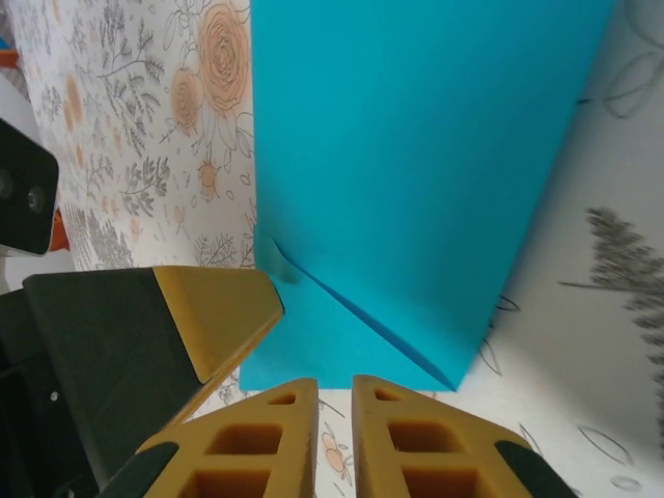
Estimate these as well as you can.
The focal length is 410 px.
Counting only the direction the gripper points, the bright blue paper sheet seen at [411, 119] is ahead of the jaw tips by 1.4 in.
The gripper, to aim squarely at the bright blue paper sheet seen at [411, 119], must move in the image up.
The side-to-side move that centers the gripper on the bright blue paper sheet seen at [411, 119] is 0.7 in right.
